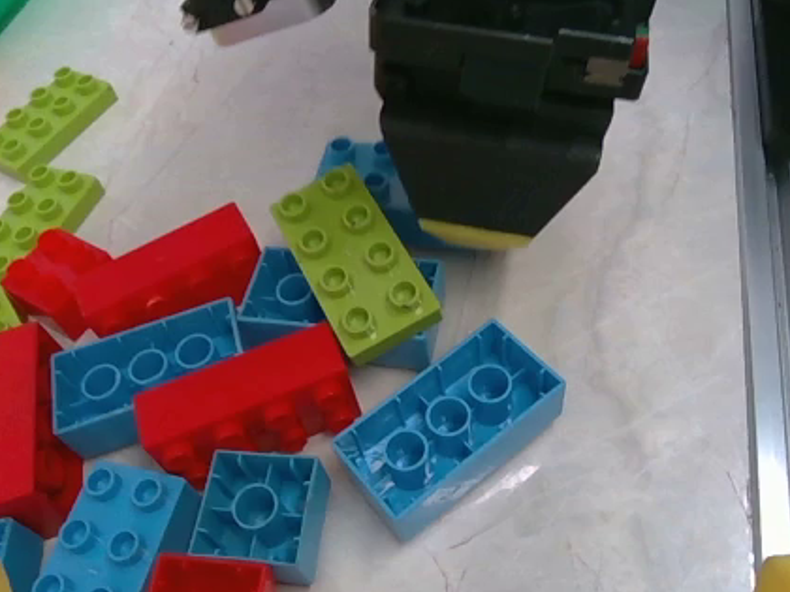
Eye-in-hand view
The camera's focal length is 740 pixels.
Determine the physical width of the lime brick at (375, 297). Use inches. 1.2 in or so.
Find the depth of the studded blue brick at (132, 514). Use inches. Close to 8.5 in.
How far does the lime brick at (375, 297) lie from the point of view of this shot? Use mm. The lime brick at (375, 297) sits about 227 mm away.
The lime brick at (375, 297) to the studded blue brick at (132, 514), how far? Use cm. Best guess: 9.6 cm.
